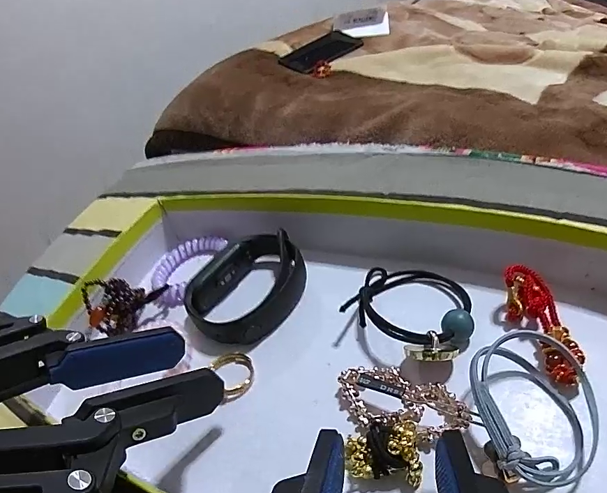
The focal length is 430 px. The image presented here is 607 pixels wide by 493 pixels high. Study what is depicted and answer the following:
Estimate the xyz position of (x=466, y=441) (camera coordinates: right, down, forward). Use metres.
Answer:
(0.054, 0.065, 0.126)

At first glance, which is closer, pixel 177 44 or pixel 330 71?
pixel 330 71

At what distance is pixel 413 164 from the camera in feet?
0.903

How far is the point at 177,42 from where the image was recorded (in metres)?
1.366

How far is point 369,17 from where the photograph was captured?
2.725ft

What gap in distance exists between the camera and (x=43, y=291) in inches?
11.97

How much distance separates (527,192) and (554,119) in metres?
0.286

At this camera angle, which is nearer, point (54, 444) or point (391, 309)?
point (54, 444)

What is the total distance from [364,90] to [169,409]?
22.24 inches

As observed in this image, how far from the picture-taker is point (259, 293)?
218mm

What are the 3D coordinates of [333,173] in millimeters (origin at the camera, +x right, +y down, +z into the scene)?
(19, -51, 294)

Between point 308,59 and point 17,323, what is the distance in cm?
71.4

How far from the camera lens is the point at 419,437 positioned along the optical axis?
0.428ft

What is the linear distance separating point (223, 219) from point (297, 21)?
1627 mm

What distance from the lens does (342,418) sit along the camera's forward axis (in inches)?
5.88

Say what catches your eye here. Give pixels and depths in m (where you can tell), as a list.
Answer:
- gold ring (233, 370)
- rose-gold chain bracelet (404, 393)
- teal bead (458, 324): 0.155 m
- grey tie (536, 420)
- red charm (536, 300): 0.153 m

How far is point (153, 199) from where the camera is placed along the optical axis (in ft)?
1.173

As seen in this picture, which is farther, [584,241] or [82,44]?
[82,44]
